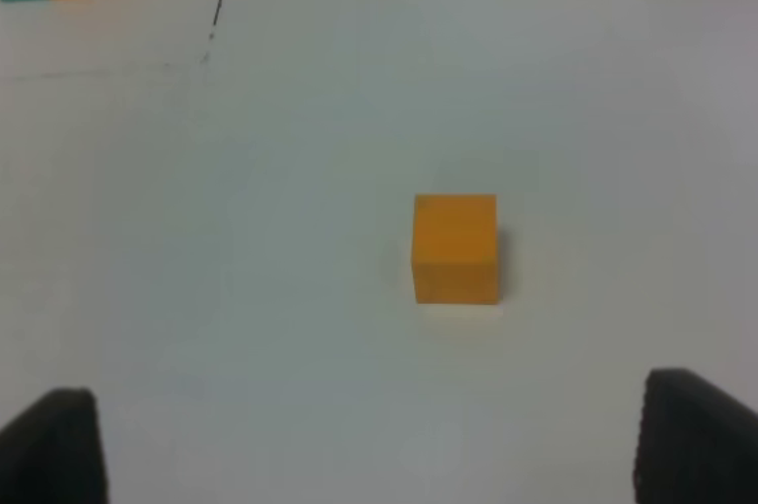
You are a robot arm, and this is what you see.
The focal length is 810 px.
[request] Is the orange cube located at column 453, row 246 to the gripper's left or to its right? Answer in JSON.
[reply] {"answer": "right"}
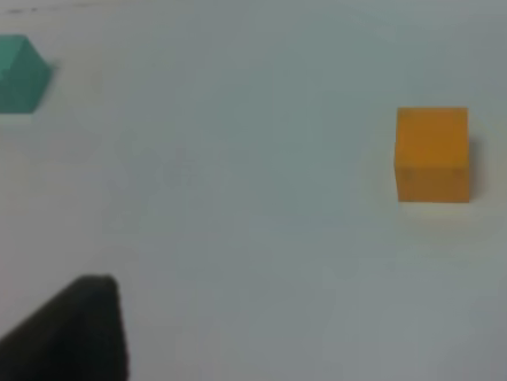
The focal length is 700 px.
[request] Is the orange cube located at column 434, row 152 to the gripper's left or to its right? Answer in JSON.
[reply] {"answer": "right"}
